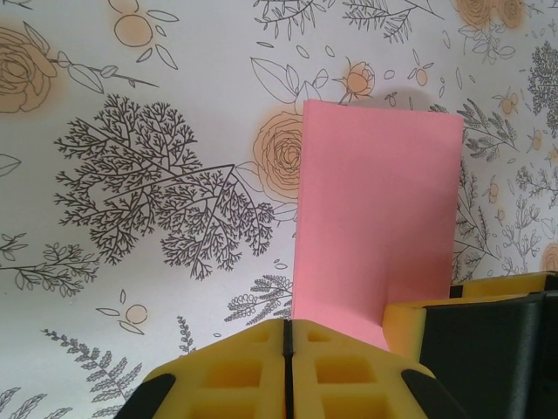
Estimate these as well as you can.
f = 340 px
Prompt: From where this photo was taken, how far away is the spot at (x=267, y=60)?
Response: 14.6 cm

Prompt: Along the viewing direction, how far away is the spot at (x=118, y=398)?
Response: 12.3 cm

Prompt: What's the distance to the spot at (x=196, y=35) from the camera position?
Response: 13.1 cm

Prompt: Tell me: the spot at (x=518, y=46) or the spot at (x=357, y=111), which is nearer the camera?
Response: the spot at (x=357, y=111)

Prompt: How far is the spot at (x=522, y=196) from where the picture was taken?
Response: 25.2 cm

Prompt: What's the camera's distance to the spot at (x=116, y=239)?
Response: 12.1 cm

